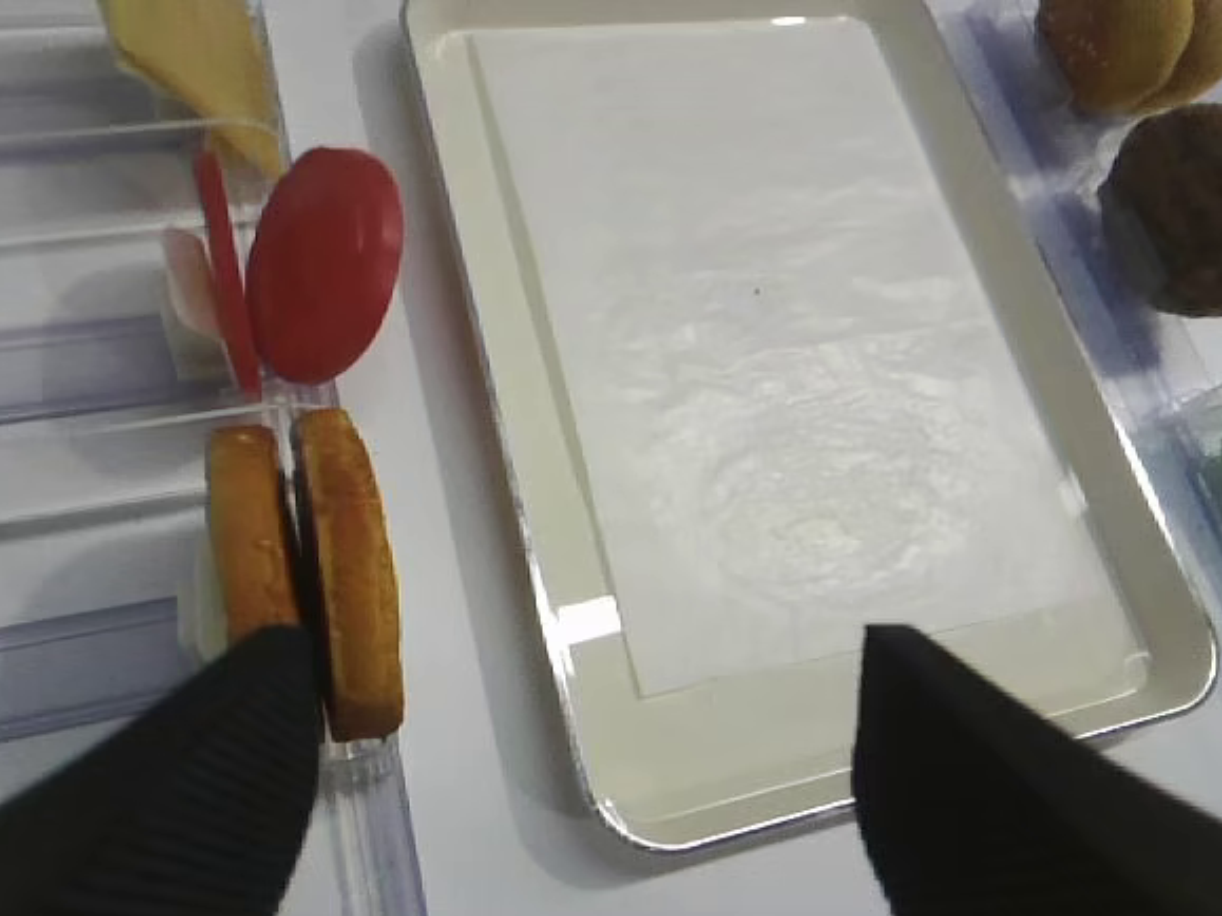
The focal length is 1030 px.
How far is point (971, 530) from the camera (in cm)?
41.8
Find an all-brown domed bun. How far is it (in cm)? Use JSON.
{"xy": [1115, 47], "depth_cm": 46.2}
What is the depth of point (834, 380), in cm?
43.2
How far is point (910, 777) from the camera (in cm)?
10.3
